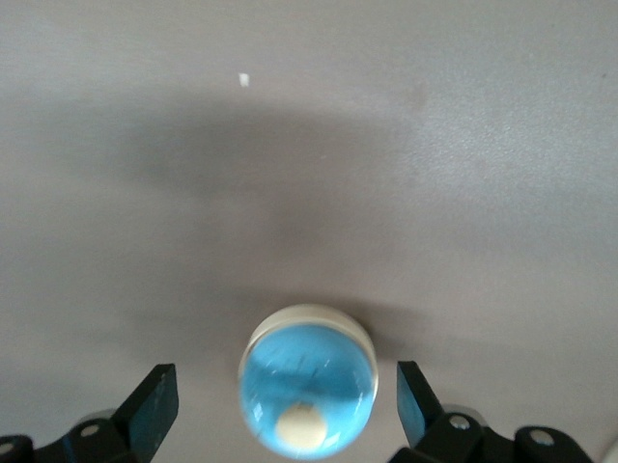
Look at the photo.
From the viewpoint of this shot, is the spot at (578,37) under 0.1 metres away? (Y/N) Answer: N.
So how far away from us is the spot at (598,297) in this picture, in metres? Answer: 0.17 metres.
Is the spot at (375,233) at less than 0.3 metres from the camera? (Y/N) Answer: Y.
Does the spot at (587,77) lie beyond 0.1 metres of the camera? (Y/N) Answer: Y.
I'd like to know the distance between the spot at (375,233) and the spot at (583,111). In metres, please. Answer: 0.10 metres.
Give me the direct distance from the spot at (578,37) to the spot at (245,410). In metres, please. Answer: 0.20 metres.
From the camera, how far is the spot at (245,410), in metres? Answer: 0.15 metres.
